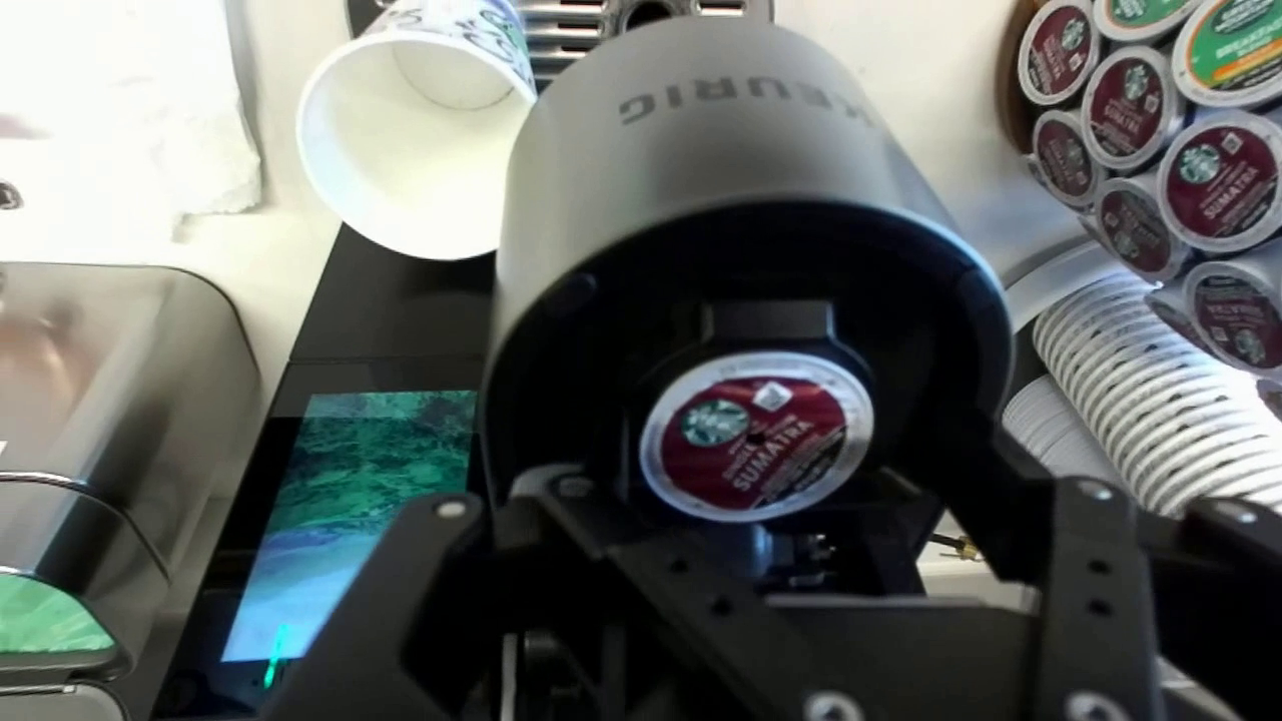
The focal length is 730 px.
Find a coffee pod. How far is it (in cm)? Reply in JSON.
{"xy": [1217, 171], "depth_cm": 27.7}
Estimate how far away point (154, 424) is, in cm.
40.1
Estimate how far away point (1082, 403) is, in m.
0.495
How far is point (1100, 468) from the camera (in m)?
0.518
